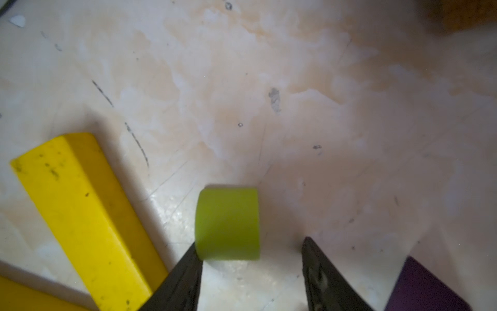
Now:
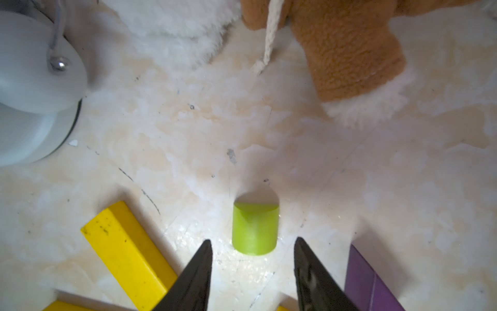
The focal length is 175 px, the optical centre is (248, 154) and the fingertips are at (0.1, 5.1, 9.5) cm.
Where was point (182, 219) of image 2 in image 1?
[181, 179]
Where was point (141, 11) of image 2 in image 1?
out of view
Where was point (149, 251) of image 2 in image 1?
[124, 218]
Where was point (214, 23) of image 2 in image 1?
out of view
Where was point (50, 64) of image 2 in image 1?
out of view
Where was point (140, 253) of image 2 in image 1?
[109, 218]
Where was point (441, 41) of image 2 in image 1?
out of view
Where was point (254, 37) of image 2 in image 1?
out of view
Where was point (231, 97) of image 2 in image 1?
[295, 4]
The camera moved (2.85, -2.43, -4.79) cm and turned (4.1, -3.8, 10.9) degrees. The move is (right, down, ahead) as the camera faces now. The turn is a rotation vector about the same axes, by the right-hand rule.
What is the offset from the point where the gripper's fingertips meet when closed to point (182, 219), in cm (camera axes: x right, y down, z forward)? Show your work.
In image 1: (181, 179)
Lens distortion: small
With the camera's turn undone = (181, 179) rotated by (-4.1, 3.8, -10.9) degrees = (200, 202)
Parallax in x = 200 - 182 = 18 px
Pixels from centre = 200 - 248 = -48 px
Depth = (focal length · move right - pixels from centre · move ahead) / parallax = (175 · 2.85 - (-48) · (-4.79)) / 18 = (498.75 - 229.92) / 18 = 268.83 / 18 = 14.9 cm
Right of the camera ≈ -5.6 cm
Down from the camera ≈ 5.2 cm
From the fingertips = (right, down, depth) - fingertips = (-5.6, 5.2, 14.9) - (0.1, 5.1, 9.5) = (-5.7, 0.1, 5.4) cm
Between the fingers? no
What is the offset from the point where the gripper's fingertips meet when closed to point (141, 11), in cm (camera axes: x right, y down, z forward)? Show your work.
In image 1: out of view, so can't triangulate
Depth by eye ≈ 8.9 cm
Right of the camera ≈ -5.5 cm
Down from the camera ≈ -6.8 cm
From the fingertips = (right, down, depth) - fingertips = (-5.5, -6.8, 8.9) - (0.1, 5.1, 9.5) = (-5.6, -11.9, -0.6) cm
Between the fingers? no
